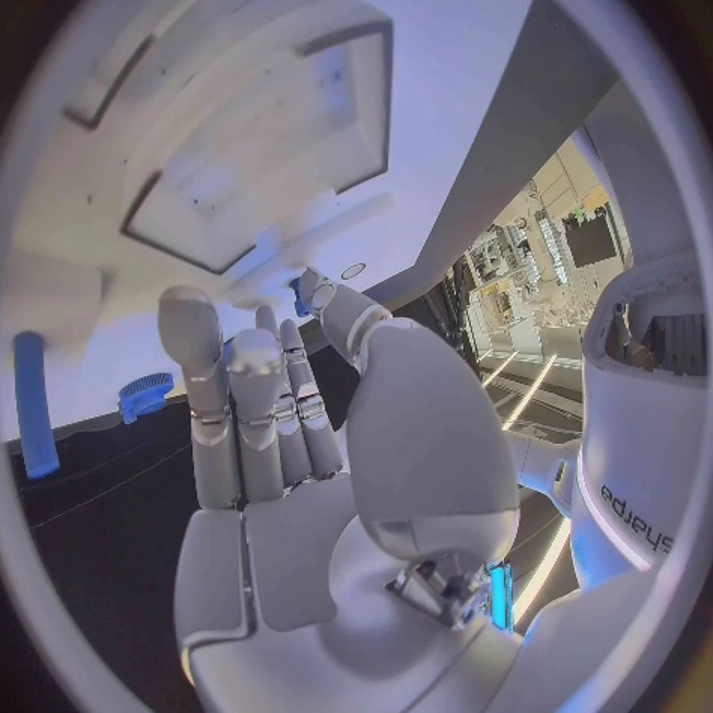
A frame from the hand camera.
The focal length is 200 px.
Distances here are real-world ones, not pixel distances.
Question: Let me check the distance from the point at 376,218 to the point at 343,235. Reply in plain English.
Answer: Looks like 2.4 centimeters.

Question: Which object has the greater depth, the point at 238,273 or the point at 376,218? Reply in plain English.
Answer: The point at 376,218 is further.

Question: How far from the camera would you say the point at 343,235 is? Reply in plain English.
Answer: Looks like 11.9 centimeters.

Question: Range to the point at 452,325? Reply in plain English.
Answer: About 71.0 centimeters.

Question: At what distance from the camera does the point at 444,214 appear? Reply in plain English.
Answer: Roughly 15.6 centimeters from the viewpoint.

Question: How far off is the point at 441,242 from whoever took this picture? Reply in plain English.
Answer: It's 23.0 centimeters away.

Question: How far is the point at 444,214 located from the point at 238,273? Reply in plain English.
Answer: Roughly 17.0 centimeters in a straight line.

Question: I need to know if the point at 206,211 is closer than 2 centimeters to the camera.
Answer: no

